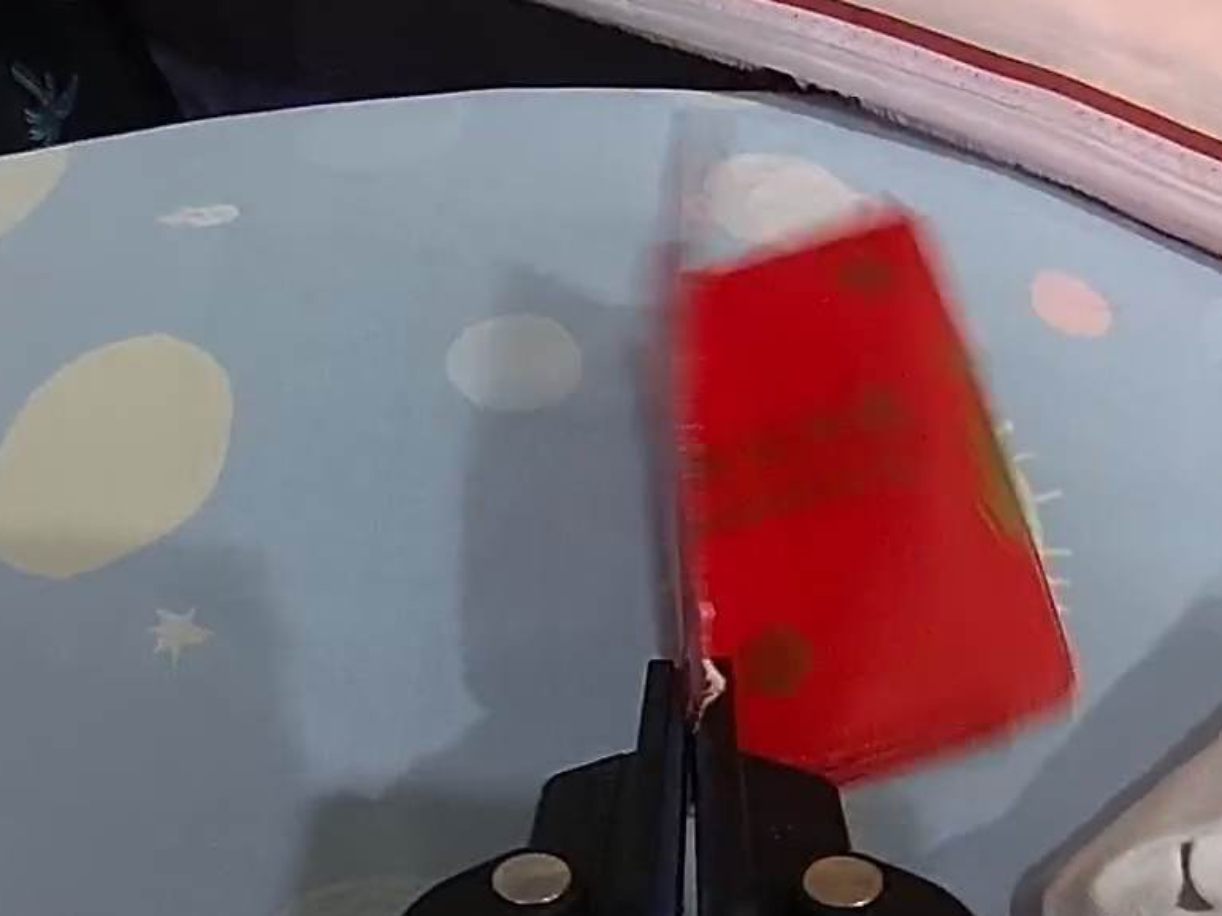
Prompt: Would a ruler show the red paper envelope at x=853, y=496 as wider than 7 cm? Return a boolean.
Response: False

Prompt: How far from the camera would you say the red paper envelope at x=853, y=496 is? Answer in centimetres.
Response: Approximately 13.5 cm.

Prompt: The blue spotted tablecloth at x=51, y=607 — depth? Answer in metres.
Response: I'd say 0.137 m.

